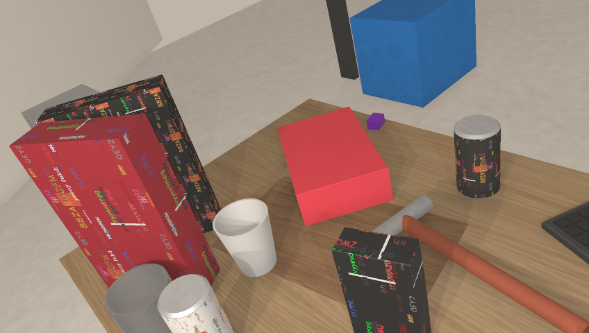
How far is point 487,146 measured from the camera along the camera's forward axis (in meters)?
0.667

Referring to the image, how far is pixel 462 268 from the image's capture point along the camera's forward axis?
24.67 inches

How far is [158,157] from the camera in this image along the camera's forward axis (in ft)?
1.973

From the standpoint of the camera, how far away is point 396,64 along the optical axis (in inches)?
102.33

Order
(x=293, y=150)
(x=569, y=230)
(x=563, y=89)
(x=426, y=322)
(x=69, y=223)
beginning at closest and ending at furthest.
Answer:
(x=426, y=322)
(x=569, y=230)
(x=69, y=223)
(x=293, y=150)
(x=563, y=89)

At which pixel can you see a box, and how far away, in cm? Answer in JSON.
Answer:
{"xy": [116, 195], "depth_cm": 60.2}

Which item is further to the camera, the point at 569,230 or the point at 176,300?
the point at 569,230

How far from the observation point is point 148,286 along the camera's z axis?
66.8cm

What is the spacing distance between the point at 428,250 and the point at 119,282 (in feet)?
1.456

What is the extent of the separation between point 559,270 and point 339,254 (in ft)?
1.024

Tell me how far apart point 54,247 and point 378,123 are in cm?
208.2

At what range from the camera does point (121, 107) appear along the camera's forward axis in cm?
68.0

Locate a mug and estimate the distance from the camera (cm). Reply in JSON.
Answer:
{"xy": [137, 296], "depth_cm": 66.4}

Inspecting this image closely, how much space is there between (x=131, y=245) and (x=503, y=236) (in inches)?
21.22

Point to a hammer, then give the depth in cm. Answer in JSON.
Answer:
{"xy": [481, 267], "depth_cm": 59.1}

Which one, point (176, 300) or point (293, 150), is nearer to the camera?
point (176, 300)

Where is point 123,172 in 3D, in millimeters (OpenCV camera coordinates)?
(-214, 7, 570)

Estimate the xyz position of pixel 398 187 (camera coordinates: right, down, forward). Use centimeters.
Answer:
(18.3, 3.7, 80.0)

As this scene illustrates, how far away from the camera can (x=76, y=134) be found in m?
0.579

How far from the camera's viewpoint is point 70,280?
2126 millimetres
